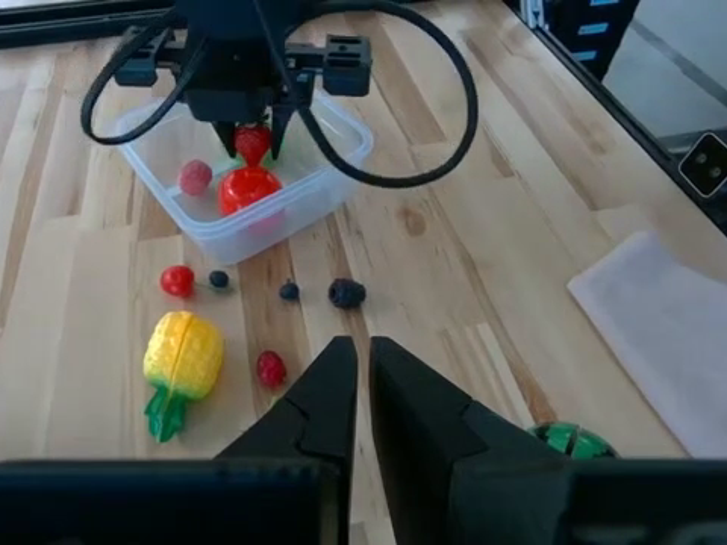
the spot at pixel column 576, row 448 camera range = 0.27 m
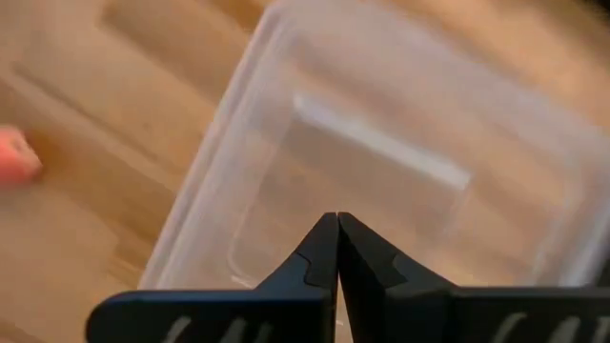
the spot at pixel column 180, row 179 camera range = 0.18 m
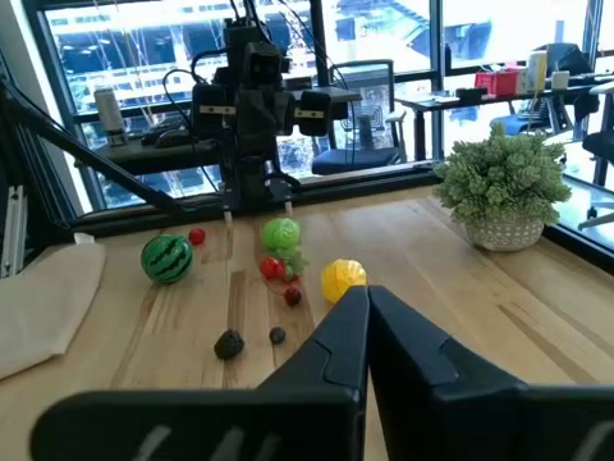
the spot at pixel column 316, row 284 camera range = 0.48 m
